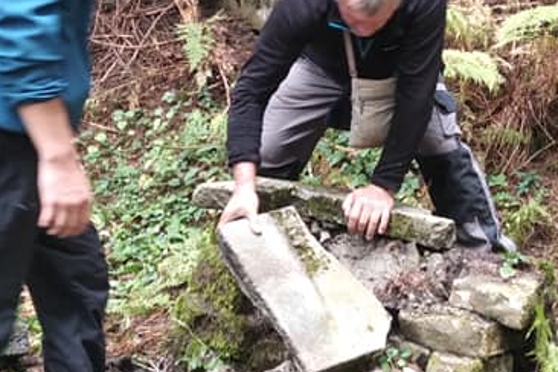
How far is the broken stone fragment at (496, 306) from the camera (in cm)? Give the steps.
Opposite edges: (448, 300), (541, 301)
Real size ≈ 34.5 cm
Size in the image = √((541 - 448)² + (301 - 300)²) = 93 px
Focal length ≈ 1010 px
Distance = focal length · real size / size in the image = 1010 · 34.5 / 93 = 374.7 cm
